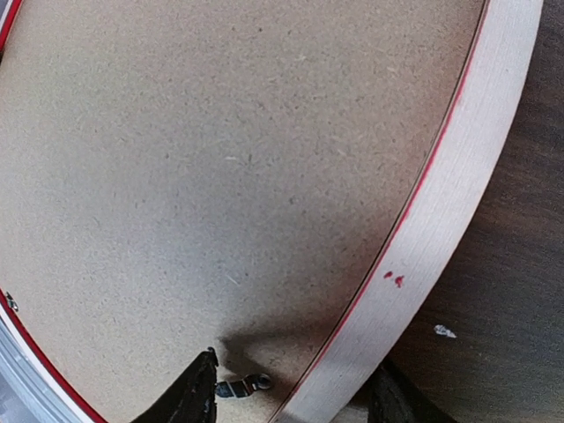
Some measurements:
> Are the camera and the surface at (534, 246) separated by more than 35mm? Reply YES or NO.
YES
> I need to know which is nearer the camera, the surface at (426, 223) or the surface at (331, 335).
the surface at (426, 223)
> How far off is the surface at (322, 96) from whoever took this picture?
96mm
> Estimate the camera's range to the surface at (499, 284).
89mm
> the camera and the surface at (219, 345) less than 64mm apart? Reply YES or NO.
NO
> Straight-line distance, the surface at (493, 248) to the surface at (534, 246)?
18mm
